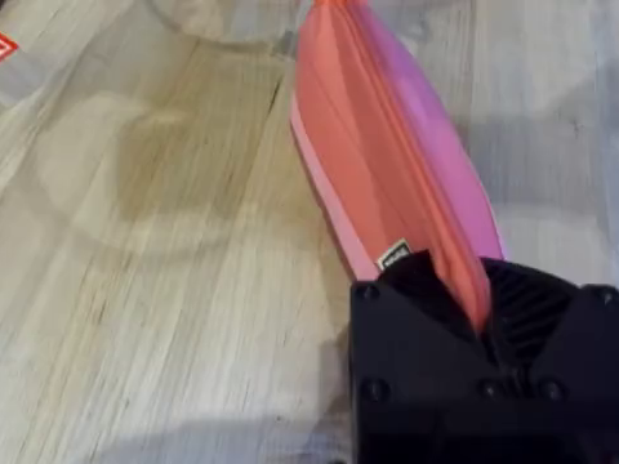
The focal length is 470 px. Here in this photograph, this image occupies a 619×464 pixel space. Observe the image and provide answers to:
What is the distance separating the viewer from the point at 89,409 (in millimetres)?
237

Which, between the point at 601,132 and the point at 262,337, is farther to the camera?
the point at 601,132

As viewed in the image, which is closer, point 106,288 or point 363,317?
point 363,317

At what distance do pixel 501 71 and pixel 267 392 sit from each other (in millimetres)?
279

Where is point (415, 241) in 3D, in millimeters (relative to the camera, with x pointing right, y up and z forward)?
(44, -4, 191)

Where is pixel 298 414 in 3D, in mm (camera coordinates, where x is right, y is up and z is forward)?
(-5, -91, 235)

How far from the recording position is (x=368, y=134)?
0.209 m

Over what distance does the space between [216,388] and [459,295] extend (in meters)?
0.137

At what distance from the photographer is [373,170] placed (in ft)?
0.679

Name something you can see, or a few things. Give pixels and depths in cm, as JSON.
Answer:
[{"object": "bag", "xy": [381, 154], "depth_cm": 20.4}]

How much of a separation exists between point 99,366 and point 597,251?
29.0 cm

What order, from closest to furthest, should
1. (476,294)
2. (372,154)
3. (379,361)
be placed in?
1. (379,361)
2. (476,294)
3. (372,154)

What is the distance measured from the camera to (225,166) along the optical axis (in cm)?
30.1

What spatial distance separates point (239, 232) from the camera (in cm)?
28.0

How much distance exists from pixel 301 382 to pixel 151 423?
0.244 feet

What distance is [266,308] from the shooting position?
260mm

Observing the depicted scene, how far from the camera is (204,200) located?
0.951 feet

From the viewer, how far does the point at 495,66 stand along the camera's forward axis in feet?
1.130
